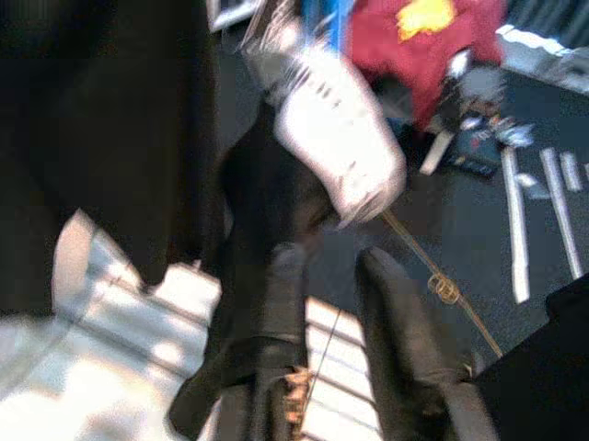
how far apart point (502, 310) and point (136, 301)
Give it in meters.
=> 0.99 meters
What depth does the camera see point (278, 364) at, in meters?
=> About 0.07 meters from the camera.
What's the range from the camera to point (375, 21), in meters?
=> 1.17 meters or so.
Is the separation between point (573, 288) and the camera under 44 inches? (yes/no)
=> Yes
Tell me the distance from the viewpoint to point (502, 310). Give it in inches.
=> It's about 41 inches away.
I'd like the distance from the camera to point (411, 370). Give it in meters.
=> The depth is 0.07 meters.
